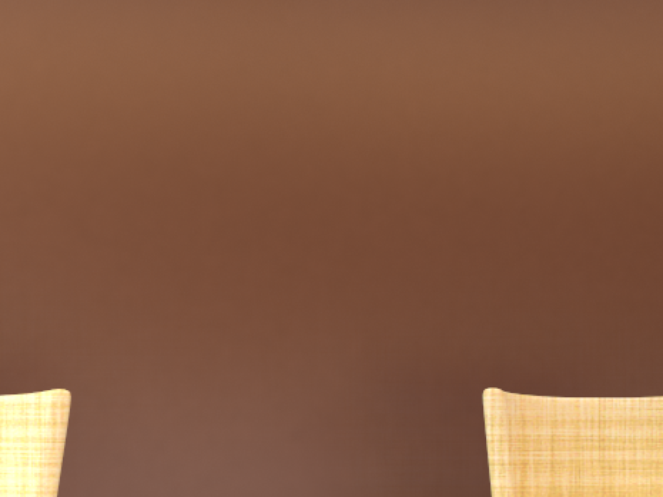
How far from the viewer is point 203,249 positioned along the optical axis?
3860 millimetres

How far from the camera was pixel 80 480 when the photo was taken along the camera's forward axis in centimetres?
377

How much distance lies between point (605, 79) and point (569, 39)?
174mm

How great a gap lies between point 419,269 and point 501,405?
102 centimetres

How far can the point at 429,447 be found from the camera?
3.94 metres

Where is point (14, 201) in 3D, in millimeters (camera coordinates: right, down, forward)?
(-917, -140, 3752)

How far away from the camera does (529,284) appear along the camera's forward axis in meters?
3.99

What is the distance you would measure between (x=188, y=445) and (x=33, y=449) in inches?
48.6

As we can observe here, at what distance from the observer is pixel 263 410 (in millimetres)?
3872

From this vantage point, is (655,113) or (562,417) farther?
(655,113)

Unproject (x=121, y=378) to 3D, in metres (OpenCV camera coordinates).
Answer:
(-0.61, 0.38, 3.80)

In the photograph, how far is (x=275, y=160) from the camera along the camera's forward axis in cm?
391

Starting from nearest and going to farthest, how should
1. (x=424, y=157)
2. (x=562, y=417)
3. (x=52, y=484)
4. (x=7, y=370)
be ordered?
(x=52, y=484)
(x=562, y=417)
(x=7, y=370)
(x=424, y=157)

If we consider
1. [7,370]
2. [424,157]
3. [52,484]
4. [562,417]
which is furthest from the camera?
[424,157]

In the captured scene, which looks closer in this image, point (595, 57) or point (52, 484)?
point (52, 484)

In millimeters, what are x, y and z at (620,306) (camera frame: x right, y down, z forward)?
(923, 187, 3996)

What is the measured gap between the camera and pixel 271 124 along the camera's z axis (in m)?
3.91

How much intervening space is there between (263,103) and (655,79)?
1.27 m

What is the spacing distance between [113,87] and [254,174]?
495 mm

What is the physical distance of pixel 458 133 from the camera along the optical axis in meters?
3.99

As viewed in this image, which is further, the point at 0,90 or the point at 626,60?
the point at 626,60

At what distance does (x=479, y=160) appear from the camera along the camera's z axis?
3.99 meters

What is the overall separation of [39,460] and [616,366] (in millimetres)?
2028
